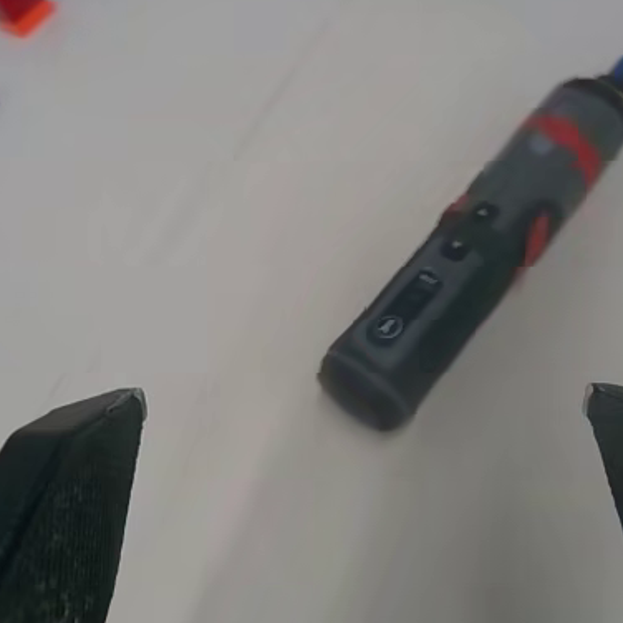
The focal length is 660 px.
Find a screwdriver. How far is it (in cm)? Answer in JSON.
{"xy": [391, 355], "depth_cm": 20.3}
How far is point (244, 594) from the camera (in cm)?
21.4
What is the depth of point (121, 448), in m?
0.092
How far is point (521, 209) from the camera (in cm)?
21.8
